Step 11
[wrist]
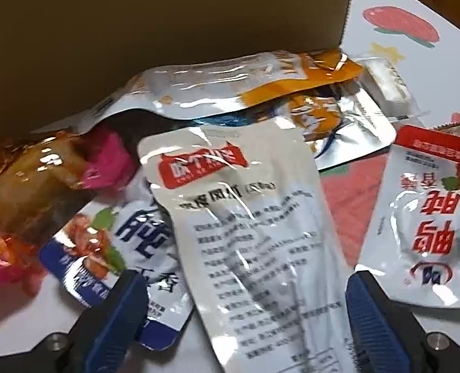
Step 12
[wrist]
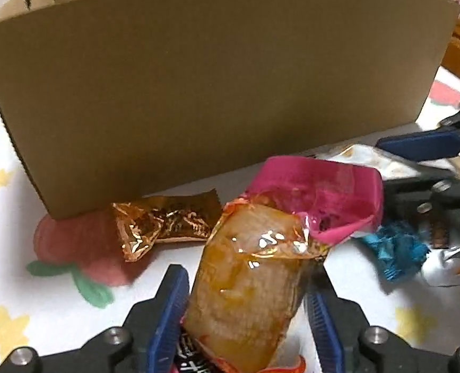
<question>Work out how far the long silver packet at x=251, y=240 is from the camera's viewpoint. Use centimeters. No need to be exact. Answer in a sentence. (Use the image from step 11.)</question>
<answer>Seen from the camera, the long silver packet at x=251, y=240 lies at a depth of 12 cm.</answer>
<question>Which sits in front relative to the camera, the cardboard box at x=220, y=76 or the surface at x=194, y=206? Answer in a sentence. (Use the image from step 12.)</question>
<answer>Of the cardboard box at x=220, y=76 and the surface at x=194, y=206, the lower depth value goes to the cardboard box at x=220, y=76.</answer>
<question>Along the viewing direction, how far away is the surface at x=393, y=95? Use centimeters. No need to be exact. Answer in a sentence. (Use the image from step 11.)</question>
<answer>The surface at x=393, y=95 has a depth from the camera of 17 cm.</answer>
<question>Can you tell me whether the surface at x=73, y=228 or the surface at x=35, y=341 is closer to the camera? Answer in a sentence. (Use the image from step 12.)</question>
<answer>Between the surface at x=73, y=228 and the surface at x=35, y=341, the one closer to the camera is the surface at x=35, y=341.</answer>
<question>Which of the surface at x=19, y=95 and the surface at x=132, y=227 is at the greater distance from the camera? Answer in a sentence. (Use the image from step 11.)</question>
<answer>For the surface at x=19, y=95 versus the surface at x=132, y=227, the deeper object is the surface at x=19, y=95.</answer>
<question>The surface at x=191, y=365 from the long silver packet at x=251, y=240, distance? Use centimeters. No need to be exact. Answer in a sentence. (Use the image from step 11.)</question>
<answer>The straight-line distance between the surface at x=191, y=365 and the long silver packet at x=251, y=240 is 5 cm.</answer>
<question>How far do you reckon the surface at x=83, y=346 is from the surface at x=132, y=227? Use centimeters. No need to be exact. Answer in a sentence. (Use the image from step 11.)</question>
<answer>Measured in 3D, the distance from the surface at x=83, y=346 to the surface at x=132, y=227 is 6 cm.</answer>
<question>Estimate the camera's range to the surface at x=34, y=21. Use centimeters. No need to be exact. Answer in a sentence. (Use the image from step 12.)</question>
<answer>The distance from the camera to the surface at x=34, y=21 is 10 cm.</answer>
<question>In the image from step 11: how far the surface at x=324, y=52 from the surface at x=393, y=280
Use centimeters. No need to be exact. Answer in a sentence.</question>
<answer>The distance of the surface at x=324, y=52 from the surface at x=393, y=280 is about 14 cm.</answer>
